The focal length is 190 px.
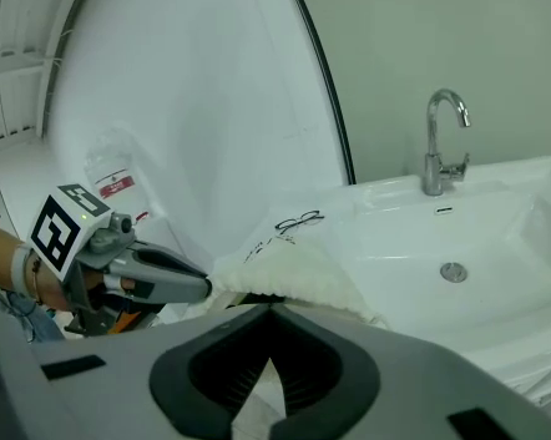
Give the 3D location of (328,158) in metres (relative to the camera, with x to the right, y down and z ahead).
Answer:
(0.160, -0.184, 0.541)

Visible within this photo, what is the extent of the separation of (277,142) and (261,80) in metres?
0.205

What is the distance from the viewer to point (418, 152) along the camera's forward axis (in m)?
0.544

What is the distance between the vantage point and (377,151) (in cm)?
60.2

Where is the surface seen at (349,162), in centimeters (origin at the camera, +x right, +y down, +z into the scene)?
(27.8, -21.3, 65.9)

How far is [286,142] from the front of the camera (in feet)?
1.861

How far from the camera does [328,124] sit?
0.492m

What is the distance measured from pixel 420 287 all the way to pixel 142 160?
1287mm

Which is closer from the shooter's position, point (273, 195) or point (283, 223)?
point (283, 223)

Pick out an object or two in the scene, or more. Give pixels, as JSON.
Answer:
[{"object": "bag", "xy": [294, 266]}]

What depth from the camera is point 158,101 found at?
2.207ft

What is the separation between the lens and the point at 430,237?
0.405 m

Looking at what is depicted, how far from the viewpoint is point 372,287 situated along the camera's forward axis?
0.417 m

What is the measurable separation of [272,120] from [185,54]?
1.510 ft

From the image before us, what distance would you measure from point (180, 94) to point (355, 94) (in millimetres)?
670

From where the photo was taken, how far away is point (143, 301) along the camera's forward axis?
0.511 ft

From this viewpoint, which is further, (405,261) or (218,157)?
(218,157)

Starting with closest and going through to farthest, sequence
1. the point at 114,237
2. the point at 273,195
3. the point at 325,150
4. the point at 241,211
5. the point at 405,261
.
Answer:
the point at 114,237, the point at 405,261, the point at 325,150, the point at 273,195, the point at 241,211
